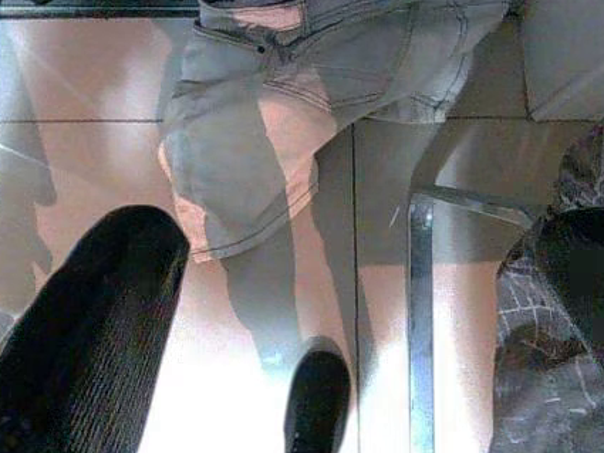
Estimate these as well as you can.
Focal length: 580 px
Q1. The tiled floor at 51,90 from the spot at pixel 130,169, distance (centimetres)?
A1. approx. 13.6 centimetres

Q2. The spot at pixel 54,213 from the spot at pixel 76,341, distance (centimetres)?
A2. approx. 64.7 centimetres

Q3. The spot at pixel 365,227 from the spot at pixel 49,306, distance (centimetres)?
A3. approx. 59.1 centimetres

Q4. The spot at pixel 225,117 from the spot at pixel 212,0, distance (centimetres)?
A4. approx. 14.6 centimetres

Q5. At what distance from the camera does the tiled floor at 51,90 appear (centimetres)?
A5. approx. 66.7 centimetres

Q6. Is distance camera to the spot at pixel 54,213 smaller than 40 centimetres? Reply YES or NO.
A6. NO

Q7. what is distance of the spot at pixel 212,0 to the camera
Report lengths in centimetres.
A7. approx. 62.0 centimetres

